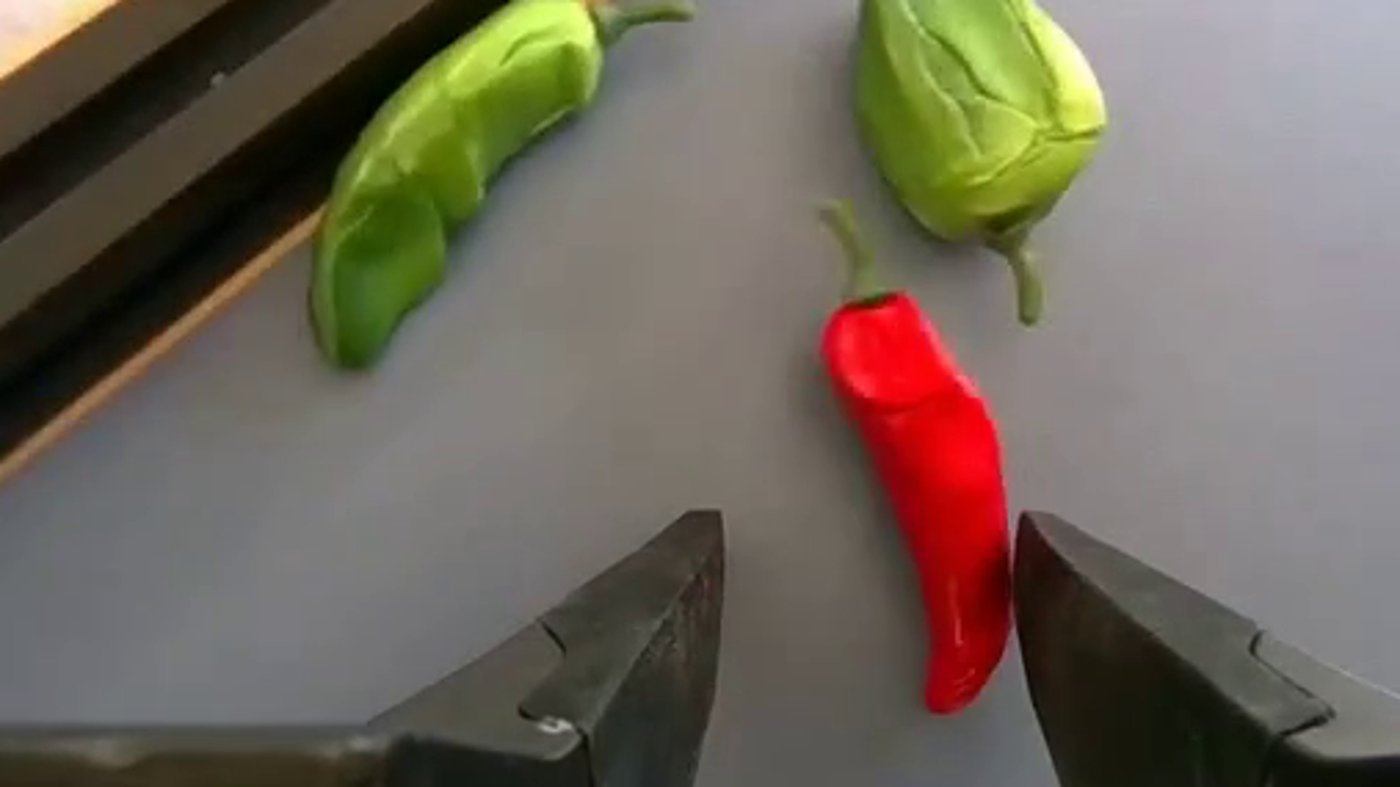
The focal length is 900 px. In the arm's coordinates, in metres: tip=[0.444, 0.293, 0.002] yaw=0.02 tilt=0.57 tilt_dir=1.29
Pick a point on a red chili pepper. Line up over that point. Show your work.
Red chili pepper: at (918, 490)
Spot straight below the gripper: (864, 552)
Offset right in the picture ≈ 0.004 m
Offset up in the picture ≈ 0.007 m
Picture right, in the arm's axes = (cos(yaw), sin(yaw)) = (cos(0.02), sin(0.02)) = (1.000, 0.020)
Picture up, in the arm's axes = (-sin(yaw), cos(yaw)) = (-0.020, 1.000)
Move = offset right · picture right + offset up · picture up = 0.004 · (1.000, 0.020) + 0.007 · (-0.020, 1.000) = (0.004, 0.007) m
Goal = tip + move = (0.444, 0.293) + (0.004, 0.007) = (0.448, 0.300) m
Length of the move = √(0.004² + 0.007²) = 0.008 m
Lined up to begin with (within 0.02 m)? 0.008 < 0.02, so yes
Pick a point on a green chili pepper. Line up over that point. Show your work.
Green chili pepper: at (434, 158)
Spot straight below the gripper: (864, 552)
Offset right in the picture ≈ -0.053 m
Offset up in the picture ≈ 0.043 m
Picture right, in the arm's axes = (cos(yaw), sin(yaw)) = (cos(0.02), sin(0.02)) = (1.000, 0.020)
Picture up, in the arm's axes = (-sin(yaw), cos(yaw)) = (-0.020, 1.000)
Move = offset right · picture right + offset up · picture up = -0.053 · (1.000, 0.020) + 0.043 · (-0.020, 1.000) = (-0.054, 0.042) m
Goal = tip + move = (0.444, 0.293) + (-0.054, 0.042) = (0.390, 0.335) m
Length of the move = √((-0.054)² + 0.042²) = 0.068 m
Lined up to begin with (within 0.02 m)? 0.068 ≥ 0.02, so no
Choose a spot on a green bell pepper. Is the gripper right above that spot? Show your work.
Green bell pepper: at (976, 95)
Spot straight below the gripper: (864, 552)
Offset right in the picture ≈ 0.010 m
Offset up in the picture ≈ 0.055 m
Picture right, in the arm's axes = (cos(yaw), sin(yaw)) = (cos(0.02), sin(0.02)) = (1.000, 0.020)
Picture up, in the arm's axes = (-sin(yaw), cos(yaw)) = (-0.020, 1.000)
Move = offset right · picture right + offset up · picture up = 0.010 · (1.000, 0.020) + 0.055 · (-0.020, 1.000) = (0.009, 0.055) m
Goal = tip + move = (0.444, 0.293) + (0.009, 0.055) = (0.453, 0.348) m
Length of the move = √(0.009² + 0.055²) = 0.056 m
Lined up (within 0.02 m)? 0.056 ≥ 0.02, so no
